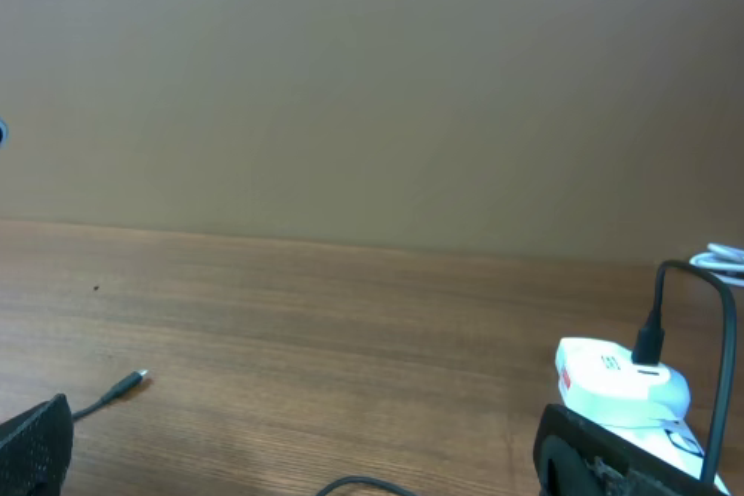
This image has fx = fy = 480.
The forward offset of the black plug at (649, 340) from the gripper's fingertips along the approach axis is 7.5 in.
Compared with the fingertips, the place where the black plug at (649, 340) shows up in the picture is higher.
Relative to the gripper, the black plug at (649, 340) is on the right.
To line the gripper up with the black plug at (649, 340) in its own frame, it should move 8.9 in right and 4.5 in down.
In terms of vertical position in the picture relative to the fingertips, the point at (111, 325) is further up.
